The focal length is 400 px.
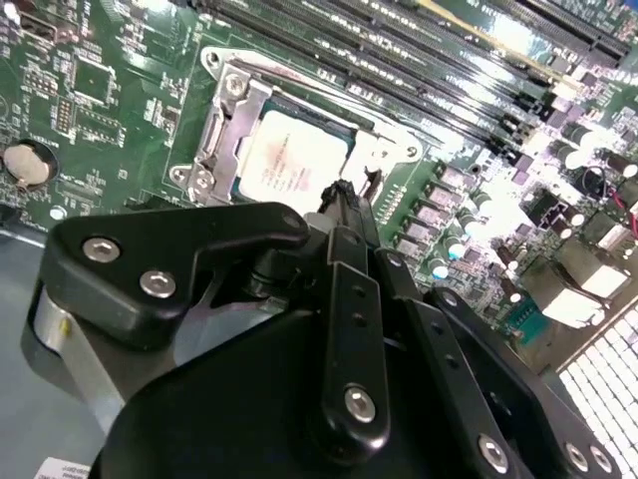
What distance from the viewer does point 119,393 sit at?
0.208ft

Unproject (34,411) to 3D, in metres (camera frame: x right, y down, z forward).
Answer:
(-0.104, 0.064, 0.143)

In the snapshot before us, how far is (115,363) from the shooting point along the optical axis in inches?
2.66

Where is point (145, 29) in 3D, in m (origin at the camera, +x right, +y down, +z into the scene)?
(-0.070, -0.084, 0.158)

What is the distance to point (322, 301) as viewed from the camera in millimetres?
92

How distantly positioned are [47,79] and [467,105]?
0.181 meters

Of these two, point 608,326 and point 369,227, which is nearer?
point 369,227

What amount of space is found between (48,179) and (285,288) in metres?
0.148

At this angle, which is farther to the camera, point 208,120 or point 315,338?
point 208,120

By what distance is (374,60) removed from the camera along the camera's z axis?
160mm

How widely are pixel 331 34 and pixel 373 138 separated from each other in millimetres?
45

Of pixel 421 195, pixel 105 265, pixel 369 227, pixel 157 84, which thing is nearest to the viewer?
pixel 105 265

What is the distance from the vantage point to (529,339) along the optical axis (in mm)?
224

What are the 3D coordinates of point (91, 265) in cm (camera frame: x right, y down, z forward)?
(-4.0, 0.5, 6.9)

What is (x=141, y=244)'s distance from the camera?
7.9cm

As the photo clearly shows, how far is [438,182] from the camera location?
7.33 inches

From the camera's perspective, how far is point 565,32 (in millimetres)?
147

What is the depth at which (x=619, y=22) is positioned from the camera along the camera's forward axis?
0.153m

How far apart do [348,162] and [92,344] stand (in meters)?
0.131

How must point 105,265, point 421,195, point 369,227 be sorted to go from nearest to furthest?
point 105,265 < point 369,227 < point 421,195

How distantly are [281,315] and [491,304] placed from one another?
17.7 cm

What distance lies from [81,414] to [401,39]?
191mm
